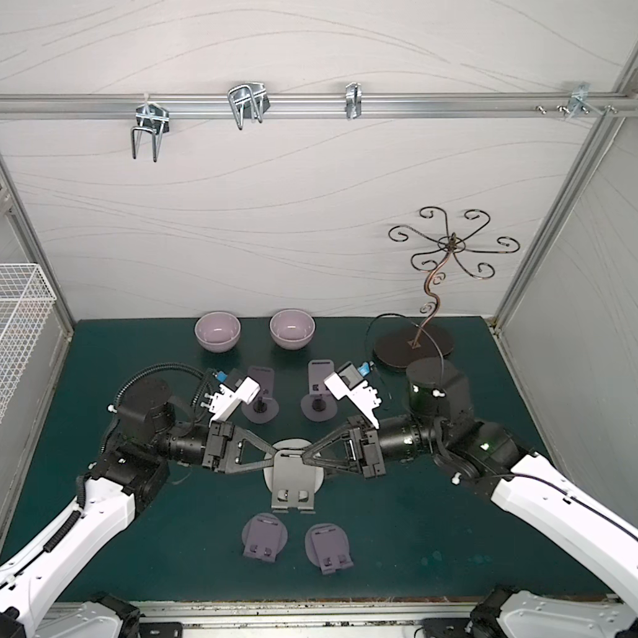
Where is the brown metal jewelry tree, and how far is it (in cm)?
(419, 343), 116.6 cm
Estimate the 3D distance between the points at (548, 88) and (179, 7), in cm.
67.1
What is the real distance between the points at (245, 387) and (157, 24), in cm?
62.0
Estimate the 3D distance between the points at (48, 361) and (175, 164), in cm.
61.4
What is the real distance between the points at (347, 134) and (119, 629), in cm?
94.2
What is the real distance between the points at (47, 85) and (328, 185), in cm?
56.1
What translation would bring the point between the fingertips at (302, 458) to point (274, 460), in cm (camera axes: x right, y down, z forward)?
-3.9, 0.3, -0.4
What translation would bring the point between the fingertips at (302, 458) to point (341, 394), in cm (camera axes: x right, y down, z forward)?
4.9, -9.0, -2.2
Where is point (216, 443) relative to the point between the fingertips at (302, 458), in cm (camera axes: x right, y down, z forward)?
-11.6, -2.5, -2.4
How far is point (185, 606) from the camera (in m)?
0.810
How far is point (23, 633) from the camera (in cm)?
39.9
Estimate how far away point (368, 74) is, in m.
0.822
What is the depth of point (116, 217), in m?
1.022
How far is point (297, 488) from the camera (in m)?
0.626
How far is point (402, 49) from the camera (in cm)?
77.9
